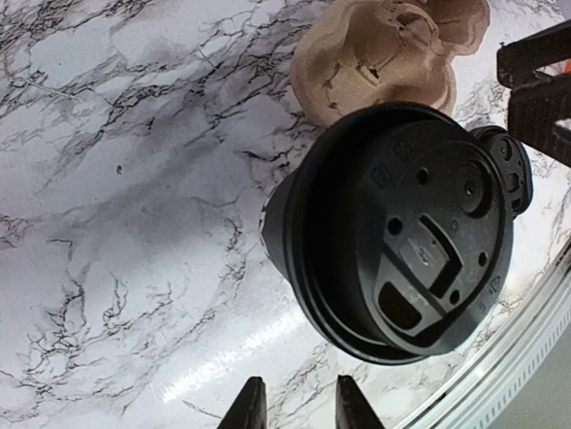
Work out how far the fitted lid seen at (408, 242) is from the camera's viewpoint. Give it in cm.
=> 8.2
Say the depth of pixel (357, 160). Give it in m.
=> 0.082
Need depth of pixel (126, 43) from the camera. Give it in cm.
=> 17.0
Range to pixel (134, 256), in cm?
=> 17.4
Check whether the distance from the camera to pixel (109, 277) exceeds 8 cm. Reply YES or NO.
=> YES
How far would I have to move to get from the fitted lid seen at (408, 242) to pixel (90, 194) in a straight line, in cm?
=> 16.9
